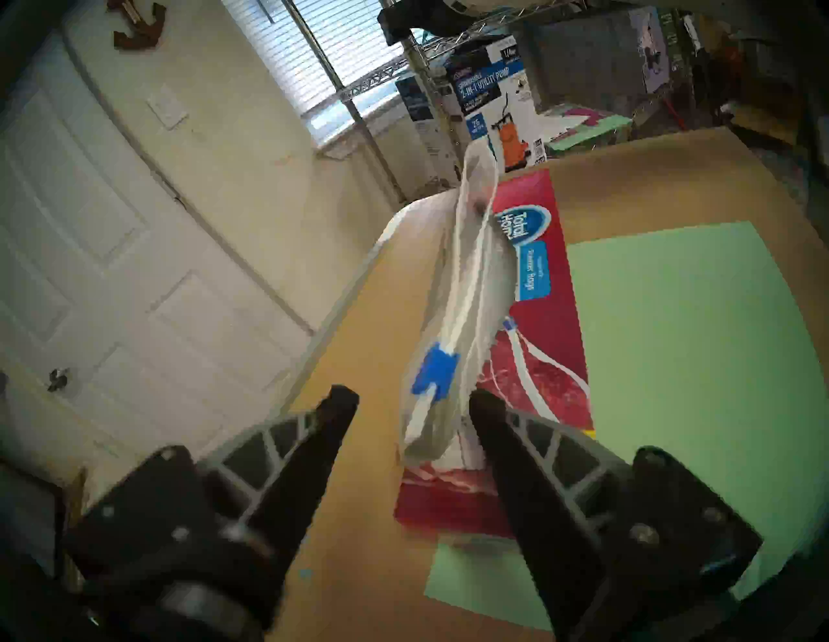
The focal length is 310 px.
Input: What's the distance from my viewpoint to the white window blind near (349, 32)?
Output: The white window blind near (349, 32) has a depth from the camera of 87.6 centimetres.
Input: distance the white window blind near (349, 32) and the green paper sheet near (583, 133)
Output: The real-world distance between the white window blind near (349, 32) and the green paper sheet near (583, 133) is approximately 79.6 centimetres.
